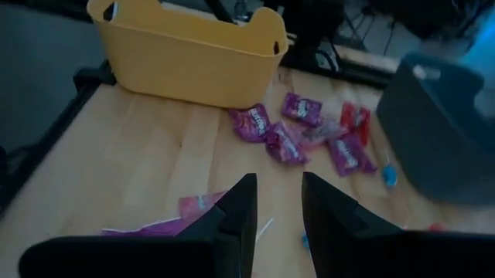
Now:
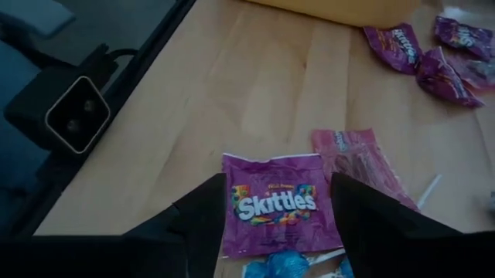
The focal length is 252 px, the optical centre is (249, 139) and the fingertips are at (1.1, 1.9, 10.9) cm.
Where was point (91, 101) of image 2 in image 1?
out of view
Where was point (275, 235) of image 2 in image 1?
out of view
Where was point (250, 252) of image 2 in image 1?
out of view
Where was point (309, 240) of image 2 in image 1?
out of view
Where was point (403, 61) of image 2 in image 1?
[255, 134]
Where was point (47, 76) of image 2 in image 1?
out of view
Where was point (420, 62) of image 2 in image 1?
[267, 133]
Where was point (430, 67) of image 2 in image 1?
[271, 137]
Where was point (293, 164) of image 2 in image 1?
[160, 228]
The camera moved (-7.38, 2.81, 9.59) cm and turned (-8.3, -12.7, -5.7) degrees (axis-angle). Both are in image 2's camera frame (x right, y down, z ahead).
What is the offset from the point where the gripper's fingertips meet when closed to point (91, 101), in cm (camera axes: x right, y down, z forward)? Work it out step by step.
In image 1: out of view, so can't triangulate
Depth by eye ≈ 17.6 cm
Right of the camera ≈ -11.2 cm
Down from the camera ≈ -2.7 cm
Offset = (right, down, depth) - fingertips = (-11.2, -2.7, 17.6) - (1.1, 1.9, 10.9) = (-12.3, -4.6, 6.7) cm
Between the fingers? no
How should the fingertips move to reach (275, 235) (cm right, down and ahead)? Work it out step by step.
In image 1: out of view, so can't triangulate
Depth by eye ≈ 16.4 cm
Right of the camera = (x - centre x) * depth / focal length = (275 - 249) * 16.4 / 252 = 1.7 cm
Down from the camera = (y - centre y) * depth / focal length = (235 - 139) * 16.4 / 252 = 6.2 cm
Offset = (right, down, depth) - fingertips = (1.7, 6.2, 16.4) - (1.1, 1.9, 10.9) = (0.6, 4.3, 5.5) cm
Between the fingers? no
